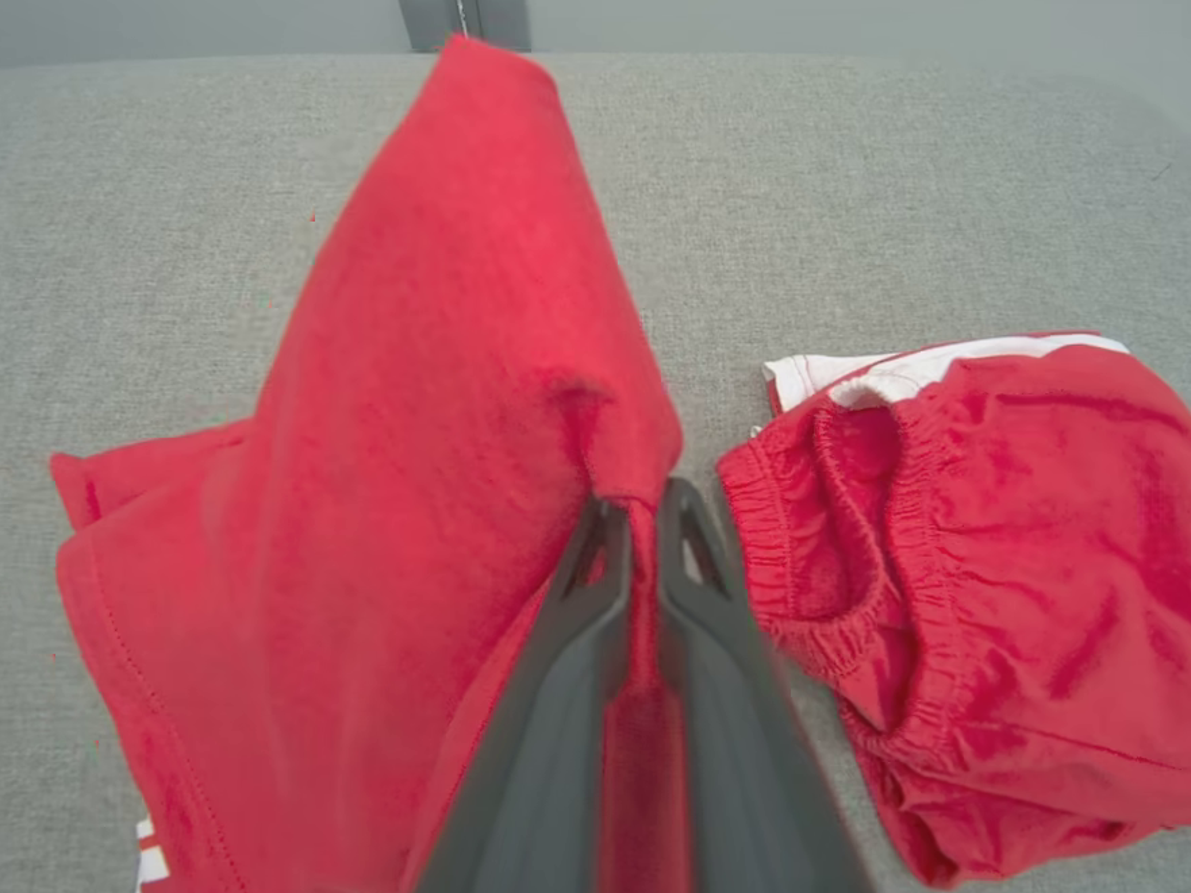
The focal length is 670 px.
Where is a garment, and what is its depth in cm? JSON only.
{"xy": [980, 504], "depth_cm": 22.3}
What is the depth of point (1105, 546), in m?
0.23
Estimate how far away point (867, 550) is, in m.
0.20
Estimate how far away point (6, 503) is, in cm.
23.0
